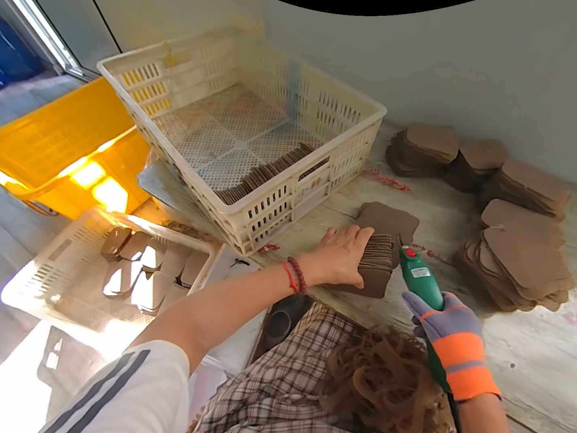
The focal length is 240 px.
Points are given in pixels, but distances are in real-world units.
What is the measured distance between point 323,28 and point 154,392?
1.07 m

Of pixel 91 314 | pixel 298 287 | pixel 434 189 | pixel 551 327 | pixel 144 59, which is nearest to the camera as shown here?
pixel 298 287

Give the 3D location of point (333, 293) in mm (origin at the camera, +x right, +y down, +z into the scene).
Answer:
(90, 156, 489)

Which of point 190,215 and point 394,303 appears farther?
point 190,215

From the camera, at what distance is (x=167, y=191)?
64.7cm

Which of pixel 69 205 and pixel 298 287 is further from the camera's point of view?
pixel 69 205

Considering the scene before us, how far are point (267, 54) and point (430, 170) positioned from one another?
576 millimetres

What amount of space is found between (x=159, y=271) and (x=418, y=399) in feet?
3.14

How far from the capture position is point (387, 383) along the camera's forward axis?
38.2 centimetres

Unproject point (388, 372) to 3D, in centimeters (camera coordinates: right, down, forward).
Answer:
(15.9, 25.0, 38.9)

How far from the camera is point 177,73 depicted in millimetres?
781

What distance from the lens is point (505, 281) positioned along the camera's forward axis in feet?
1.32

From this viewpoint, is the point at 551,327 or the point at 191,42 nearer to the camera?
the point at 551,327

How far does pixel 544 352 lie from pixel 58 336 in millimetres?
1548

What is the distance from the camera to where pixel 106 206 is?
1.20m

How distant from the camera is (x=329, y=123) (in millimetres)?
680

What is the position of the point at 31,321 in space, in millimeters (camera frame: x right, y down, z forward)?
(-1196, 489, 1133)

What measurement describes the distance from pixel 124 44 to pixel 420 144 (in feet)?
6.44

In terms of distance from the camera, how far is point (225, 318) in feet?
1.09

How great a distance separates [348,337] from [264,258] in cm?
22.8

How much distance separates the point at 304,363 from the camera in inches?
16.61

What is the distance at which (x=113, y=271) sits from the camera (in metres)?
1.02

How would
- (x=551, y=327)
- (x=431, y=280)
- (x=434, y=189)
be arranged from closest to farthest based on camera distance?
1. (x=431, y=280)
2. (x=551, y=327)
3. (x=434, y=189)
